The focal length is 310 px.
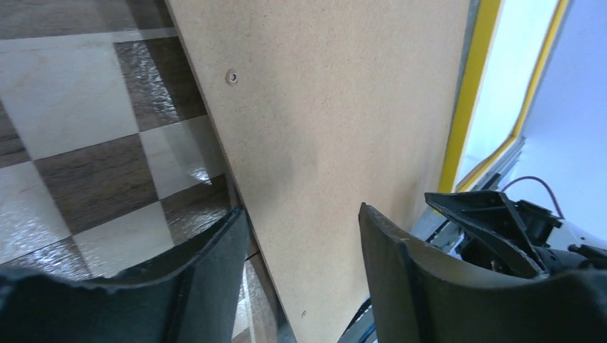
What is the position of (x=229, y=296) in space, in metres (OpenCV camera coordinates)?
(-0.028, 0.044, 0.109)

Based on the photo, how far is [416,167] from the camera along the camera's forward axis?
1.162 ft

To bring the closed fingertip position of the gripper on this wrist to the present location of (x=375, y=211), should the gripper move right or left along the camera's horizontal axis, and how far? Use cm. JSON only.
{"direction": "right", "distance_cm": 3.0}

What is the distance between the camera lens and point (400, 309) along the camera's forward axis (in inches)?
3.35

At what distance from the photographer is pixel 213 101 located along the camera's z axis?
0.123 m

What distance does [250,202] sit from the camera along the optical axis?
15.8cm

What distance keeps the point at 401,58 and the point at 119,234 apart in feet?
0.709

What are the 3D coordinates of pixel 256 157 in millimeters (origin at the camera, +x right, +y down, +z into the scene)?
(-25, -7, 151)

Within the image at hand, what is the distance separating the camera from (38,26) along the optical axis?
8.3cm

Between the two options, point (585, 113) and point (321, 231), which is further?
point (585, 113)

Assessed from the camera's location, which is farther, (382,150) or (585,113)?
(585,113)

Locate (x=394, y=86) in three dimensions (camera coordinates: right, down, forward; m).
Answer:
(0.066, -0.067, 0.240)

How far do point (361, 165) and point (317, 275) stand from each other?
0.305 feet

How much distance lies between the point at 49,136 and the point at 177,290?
0.068 meters

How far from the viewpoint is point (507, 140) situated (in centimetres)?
63.2

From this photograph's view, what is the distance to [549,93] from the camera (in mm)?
767

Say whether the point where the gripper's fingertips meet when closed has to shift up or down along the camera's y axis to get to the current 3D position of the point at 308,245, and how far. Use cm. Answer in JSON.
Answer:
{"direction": "down", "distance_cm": 3.3}

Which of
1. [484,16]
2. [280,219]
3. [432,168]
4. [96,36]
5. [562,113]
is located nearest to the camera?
[96,36]

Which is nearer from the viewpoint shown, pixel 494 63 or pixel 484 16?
pixel 484 16

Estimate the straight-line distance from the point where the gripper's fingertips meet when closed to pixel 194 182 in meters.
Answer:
0.052

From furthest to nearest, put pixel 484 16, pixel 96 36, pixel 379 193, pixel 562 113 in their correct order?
pixel 562 113, pixel 484 16, pixel 379 193, pixel 96 36

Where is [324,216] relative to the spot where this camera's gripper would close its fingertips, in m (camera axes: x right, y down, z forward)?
(0.013, 0.013, 0.072)

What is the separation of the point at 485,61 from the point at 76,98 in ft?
1.295

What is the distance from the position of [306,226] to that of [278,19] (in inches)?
4.98

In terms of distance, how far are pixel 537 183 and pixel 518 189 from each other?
2.10 inches

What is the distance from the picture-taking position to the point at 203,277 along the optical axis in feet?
0.267

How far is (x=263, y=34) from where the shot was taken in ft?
0.426
